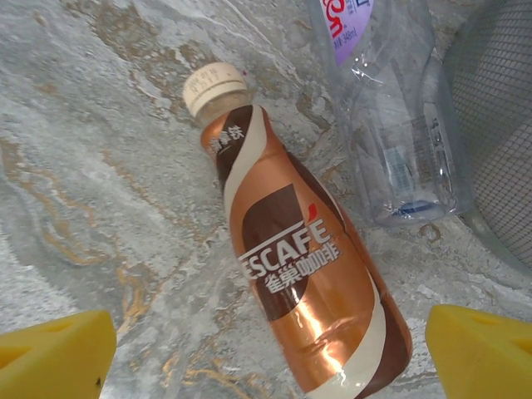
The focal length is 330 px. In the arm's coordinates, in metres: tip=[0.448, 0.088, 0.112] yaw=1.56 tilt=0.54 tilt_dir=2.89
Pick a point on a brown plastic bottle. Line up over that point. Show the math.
Brown plastic bottle: at (338, 326)
Where the gripper would land: (254, 290)
Offset right in the image ≈ 0.032 m
Offset up in the image ≈ -0.013 m
Image right, in the arm's axes = (cos(yaw), sin(yaw)) = (cos(1.56), sin(1.56)) = (0.011, 1.000)
Image up, in the arm's axes = (-sin(yaw), cos(yaw)) = (-1.000, 0.011)
Move = offset right × image right + offset up × image up = 0.032 × (0.011, 1.000) + (-0.013) × (-1.000, 0.011) = (0.013, 0.032) m
New position = tip + move = (0.448, 0.088) + (0.013, 0.032) = (0.461, 0.120) m
Distance to move = √(0.013² + 0.032²) = 0.035 m
Lined up before moving (within 0.02 m)? 0.035 ≥ 0.02, so no
